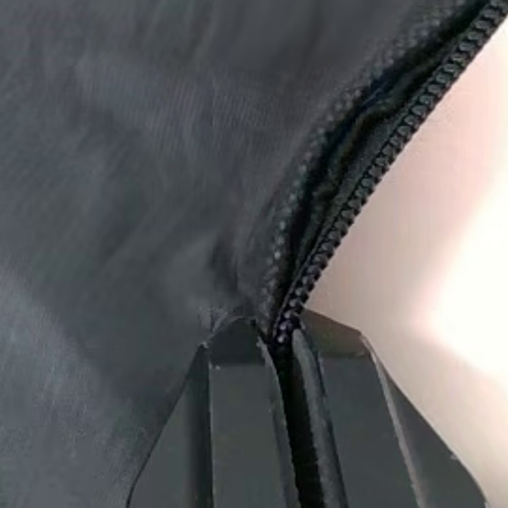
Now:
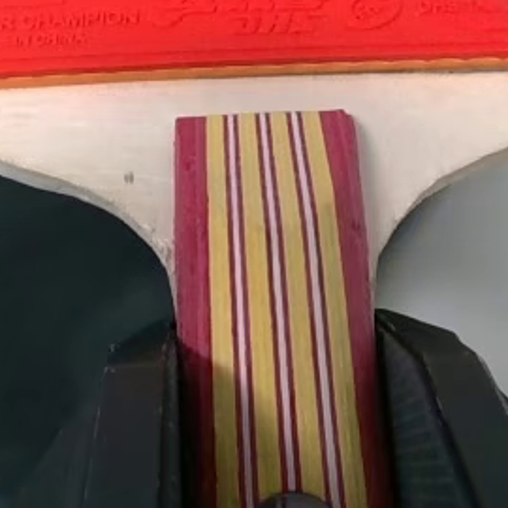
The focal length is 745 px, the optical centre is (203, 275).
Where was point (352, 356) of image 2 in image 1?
moved
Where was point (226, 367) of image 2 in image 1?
moved
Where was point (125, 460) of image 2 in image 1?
on the gripper
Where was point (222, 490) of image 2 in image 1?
moved
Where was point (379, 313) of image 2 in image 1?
on the gripper
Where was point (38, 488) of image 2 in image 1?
on the gripper
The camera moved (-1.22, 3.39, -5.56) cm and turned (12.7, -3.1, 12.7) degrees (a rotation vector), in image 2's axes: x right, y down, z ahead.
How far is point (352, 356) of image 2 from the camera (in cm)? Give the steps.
Match in image 1: it moved, so can't triangulate
Depth ≈ 8.2 cm
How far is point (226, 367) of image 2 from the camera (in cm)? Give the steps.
Match in image 1: it moved, so can't triangulate
Depth ≈ 8.1 cm
